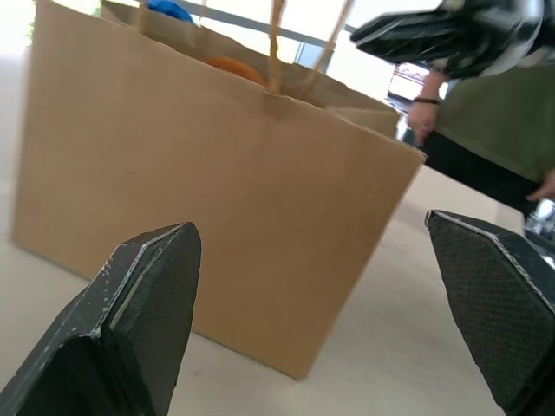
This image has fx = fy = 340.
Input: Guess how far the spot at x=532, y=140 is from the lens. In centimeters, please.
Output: 84.7
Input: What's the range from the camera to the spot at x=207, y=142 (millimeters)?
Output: 158
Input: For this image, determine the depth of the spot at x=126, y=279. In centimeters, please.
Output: 6.2
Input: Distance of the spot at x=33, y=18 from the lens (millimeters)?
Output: 157
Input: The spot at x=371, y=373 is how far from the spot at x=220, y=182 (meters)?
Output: 0.149
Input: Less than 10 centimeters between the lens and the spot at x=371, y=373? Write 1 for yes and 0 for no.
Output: 0
